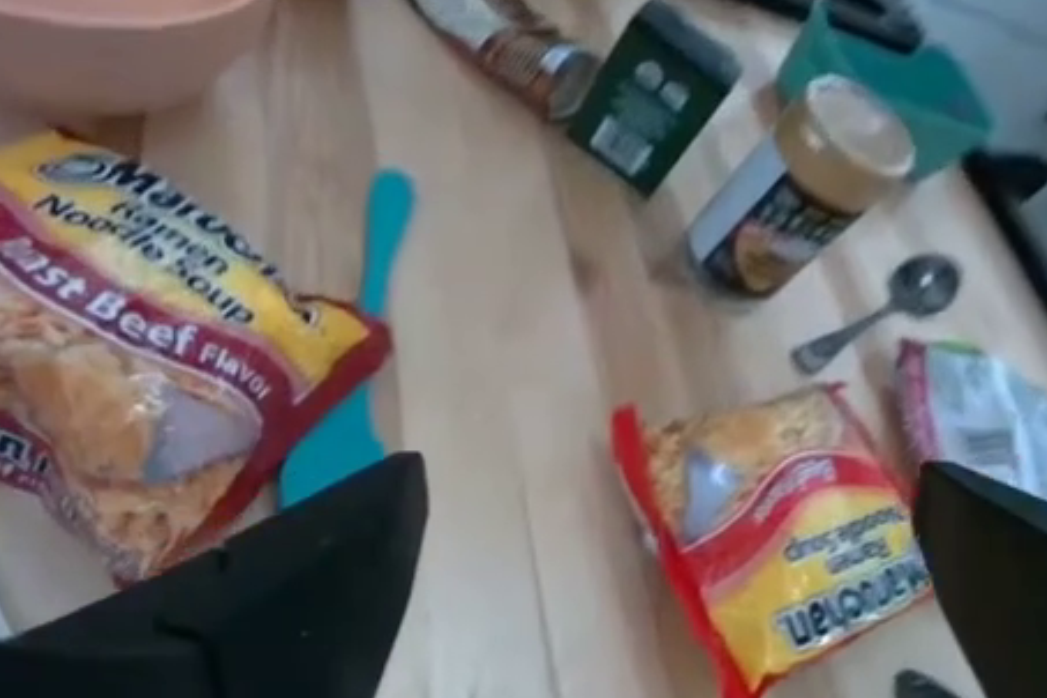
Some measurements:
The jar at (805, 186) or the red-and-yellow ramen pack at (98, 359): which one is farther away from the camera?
jar

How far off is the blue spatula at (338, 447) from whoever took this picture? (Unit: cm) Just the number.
25.5

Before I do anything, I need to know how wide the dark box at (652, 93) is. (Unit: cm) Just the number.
5.7

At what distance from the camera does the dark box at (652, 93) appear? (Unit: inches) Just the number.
14.5

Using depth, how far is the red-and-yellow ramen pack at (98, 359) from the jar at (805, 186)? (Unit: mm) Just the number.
266

